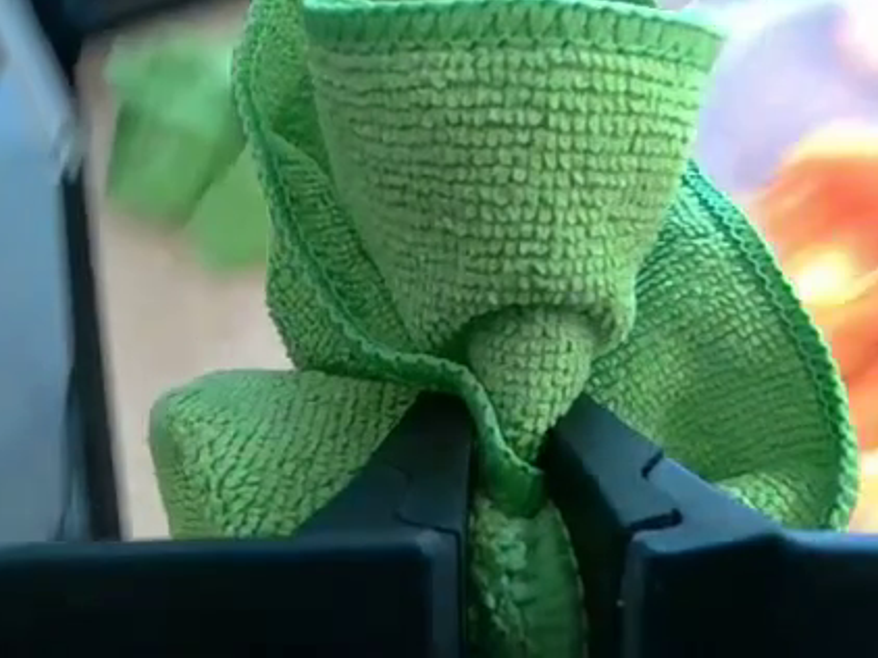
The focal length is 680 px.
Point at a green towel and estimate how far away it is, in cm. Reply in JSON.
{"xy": [519, 261], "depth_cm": 8.3}
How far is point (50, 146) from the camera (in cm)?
47.5
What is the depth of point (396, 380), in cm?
9.4
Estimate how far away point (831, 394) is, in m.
0.102
